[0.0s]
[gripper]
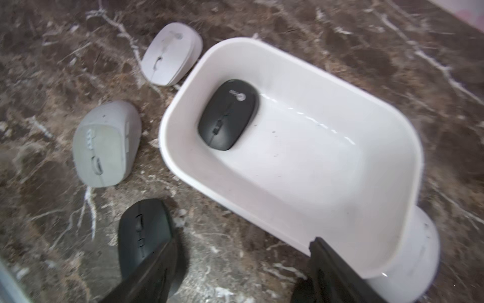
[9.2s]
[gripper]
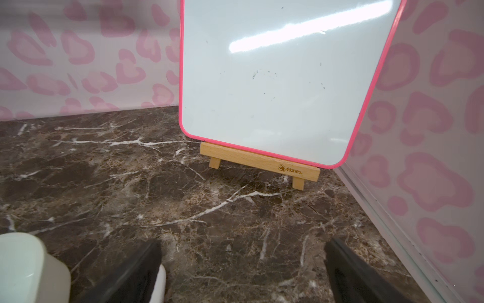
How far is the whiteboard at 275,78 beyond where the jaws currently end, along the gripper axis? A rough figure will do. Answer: 20cm
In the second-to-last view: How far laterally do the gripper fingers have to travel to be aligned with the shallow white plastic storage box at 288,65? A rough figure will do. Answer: Right: 5cm
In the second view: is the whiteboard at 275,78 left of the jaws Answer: No
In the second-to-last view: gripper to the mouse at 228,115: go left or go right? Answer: Left
